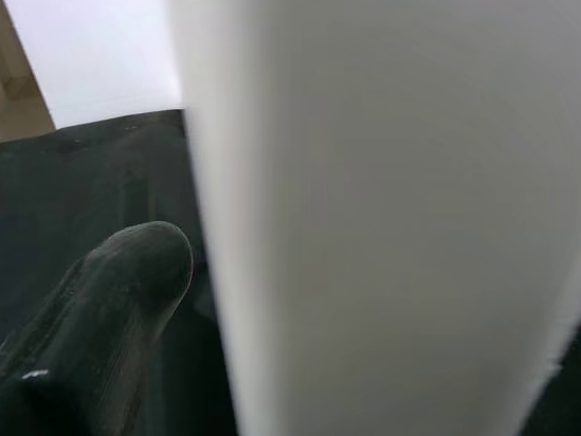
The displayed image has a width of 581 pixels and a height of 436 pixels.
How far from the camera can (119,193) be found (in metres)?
0.405

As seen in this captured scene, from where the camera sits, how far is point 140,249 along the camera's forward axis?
0.078 metres

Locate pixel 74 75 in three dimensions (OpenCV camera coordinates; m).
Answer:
(-0.258, -0.170, 0.502)

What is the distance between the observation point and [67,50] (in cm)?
48.5

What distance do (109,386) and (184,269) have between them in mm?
31

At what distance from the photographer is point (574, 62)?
66 millimetres

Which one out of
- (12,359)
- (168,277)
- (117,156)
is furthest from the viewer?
(117,156)

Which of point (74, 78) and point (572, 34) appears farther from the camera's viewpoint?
point (74, 78)

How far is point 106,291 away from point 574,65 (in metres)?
0.080

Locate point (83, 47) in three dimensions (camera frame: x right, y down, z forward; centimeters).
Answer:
(-24.1, -19.9, 48.7)

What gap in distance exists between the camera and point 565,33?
0.215 feet

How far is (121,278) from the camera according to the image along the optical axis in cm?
6.9

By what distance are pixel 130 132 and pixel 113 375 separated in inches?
19.49

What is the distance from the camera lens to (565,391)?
0.065 m

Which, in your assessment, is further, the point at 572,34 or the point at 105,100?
the point at 105,100

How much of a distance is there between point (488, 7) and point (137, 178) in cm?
40.4

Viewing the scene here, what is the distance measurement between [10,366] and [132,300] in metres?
0.019

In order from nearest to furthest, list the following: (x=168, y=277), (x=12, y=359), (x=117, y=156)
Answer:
(x=12, y=359)
(x=168, y=277)
(x=117, y=156)

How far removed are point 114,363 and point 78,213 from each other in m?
0.360

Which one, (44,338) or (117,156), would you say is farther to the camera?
(117,156)

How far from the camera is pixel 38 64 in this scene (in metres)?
0.484

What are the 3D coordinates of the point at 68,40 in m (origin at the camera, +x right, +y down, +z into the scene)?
(-0.255, -0.203, 0.480)

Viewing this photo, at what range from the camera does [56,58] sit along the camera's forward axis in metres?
0.486
